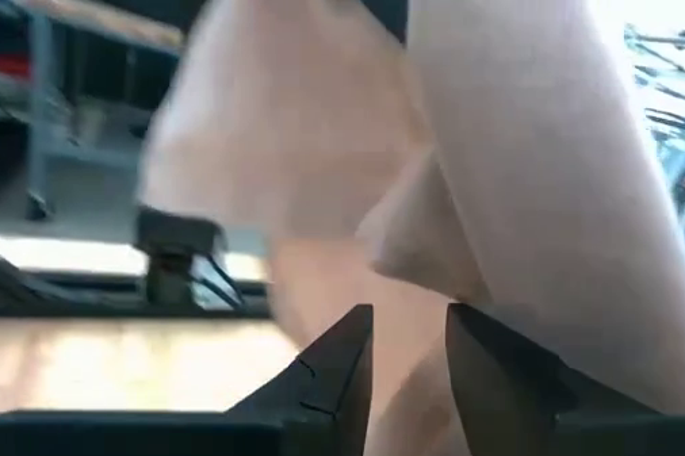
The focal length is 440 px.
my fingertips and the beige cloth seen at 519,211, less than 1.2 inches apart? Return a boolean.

false

